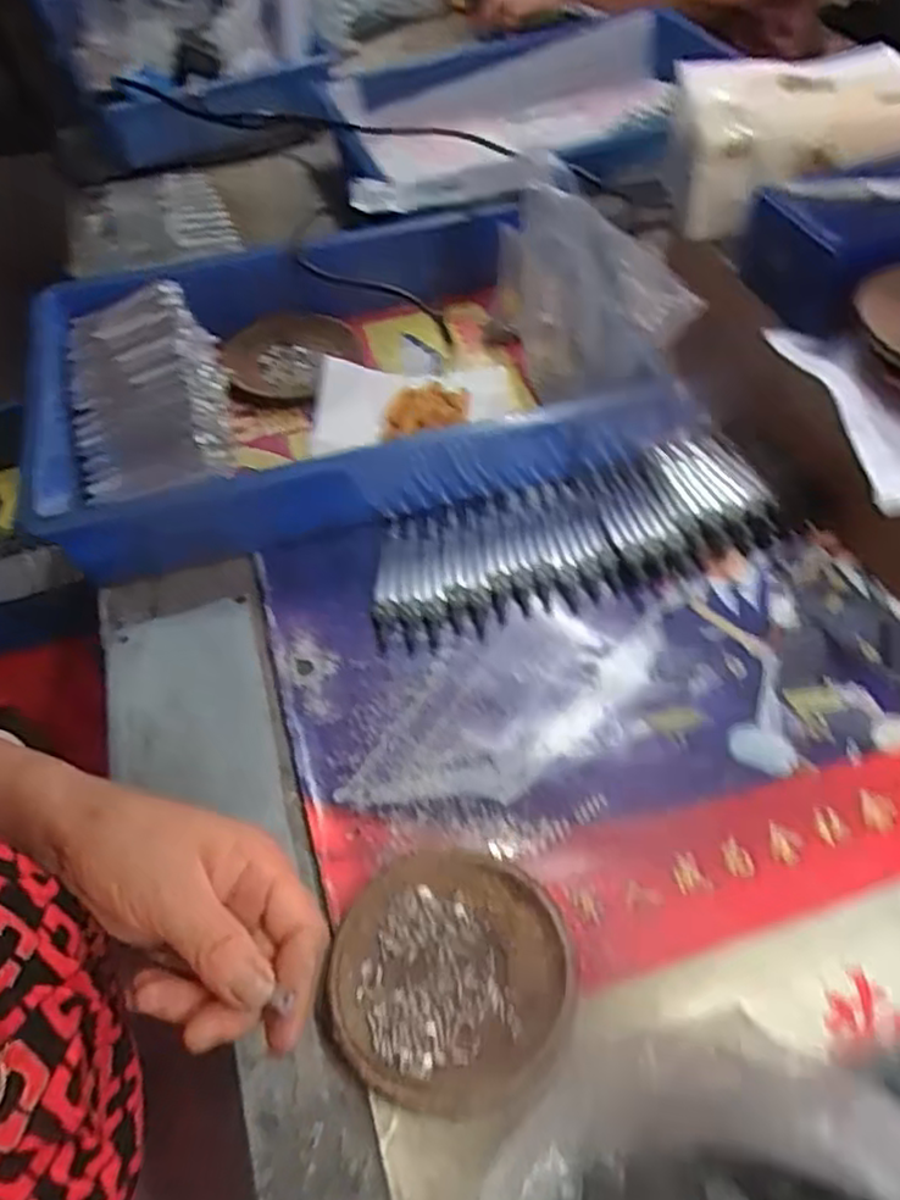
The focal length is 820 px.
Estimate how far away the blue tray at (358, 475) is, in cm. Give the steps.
Opposite edges: (24, 525), (680, 395)
Physical size ≈ 52.5 cm
Size in the image = √((680 - 24)² + (525 - 395)²) = 669 px
Distance from the camera = focal length · physical size / size in the image = 820 · 52.5 / 669 = 64.3 cm
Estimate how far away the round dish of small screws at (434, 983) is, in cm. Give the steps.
Opposite edges: (450, 847), (450, 1120)
Physical size ≈ 13.2 cm
Size in the image = 1120 - 847 = 273 px
Distance from the camera = focal length · physical size / size in the image = 820 · 13.2 / 273 = 39.6 cm
